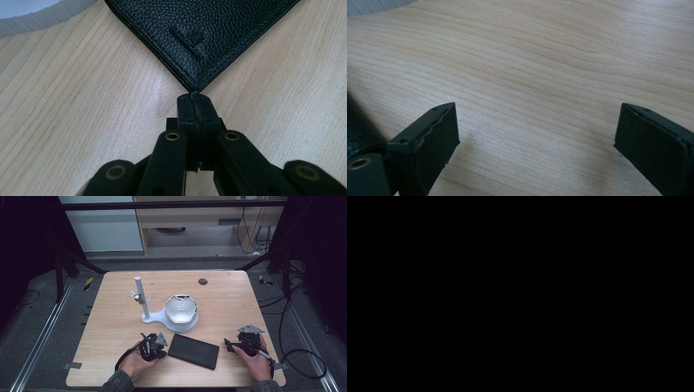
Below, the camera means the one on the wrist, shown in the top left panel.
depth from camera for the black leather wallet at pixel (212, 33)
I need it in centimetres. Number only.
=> 11.3
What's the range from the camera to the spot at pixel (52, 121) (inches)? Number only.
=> 4.5
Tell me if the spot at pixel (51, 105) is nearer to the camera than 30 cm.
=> Yes.
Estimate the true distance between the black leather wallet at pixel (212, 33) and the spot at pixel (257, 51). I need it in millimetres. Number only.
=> 38
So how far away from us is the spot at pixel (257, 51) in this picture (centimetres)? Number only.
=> 12.5
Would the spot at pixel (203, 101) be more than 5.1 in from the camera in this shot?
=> No.
